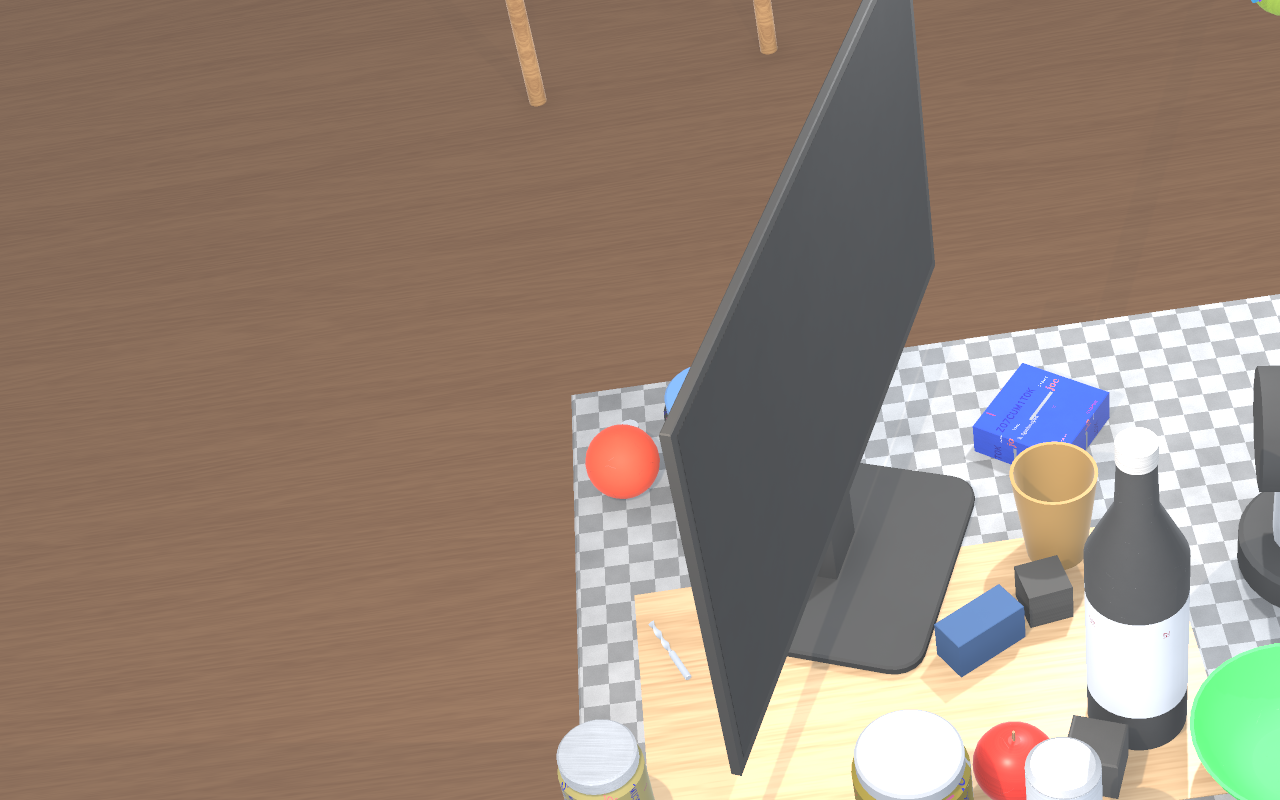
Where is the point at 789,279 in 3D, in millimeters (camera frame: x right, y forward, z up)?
(107, 1568, 86)

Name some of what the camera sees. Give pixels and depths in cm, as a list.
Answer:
- ball (622, 461): 192.0 cm
- monitor (818, 404): 168.2 cm

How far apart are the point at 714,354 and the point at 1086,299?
164.2 cm

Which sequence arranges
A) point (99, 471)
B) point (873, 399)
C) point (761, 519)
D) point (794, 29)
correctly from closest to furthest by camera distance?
point (761, 519) → point (873, 399) → point (99, 471) → point (794, 29)

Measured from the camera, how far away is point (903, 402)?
1998 mm

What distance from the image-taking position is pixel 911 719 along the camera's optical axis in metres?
1.60

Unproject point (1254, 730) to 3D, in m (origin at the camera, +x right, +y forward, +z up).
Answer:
(0.471, 1.675, -0.253)

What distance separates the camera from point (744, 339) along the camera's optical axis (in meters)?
1.49

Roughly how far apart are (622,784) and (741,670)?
11.8 cm

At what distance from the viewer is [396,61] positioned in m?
3.65

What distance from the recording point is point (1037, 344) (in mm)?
2025

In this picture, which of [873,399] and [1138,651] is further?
[873,399]

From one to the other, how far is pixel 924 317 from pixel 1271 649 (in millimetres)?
1359

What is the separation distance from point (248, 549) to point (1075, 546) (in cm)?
139.1

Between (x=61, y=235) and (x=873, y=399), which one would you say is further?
(x=61, y=235)

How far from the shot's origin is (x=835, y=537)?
1.82m

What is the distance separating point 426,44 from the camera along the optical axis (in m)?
3.67

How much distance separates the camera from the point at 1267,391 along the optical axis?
1.66 m
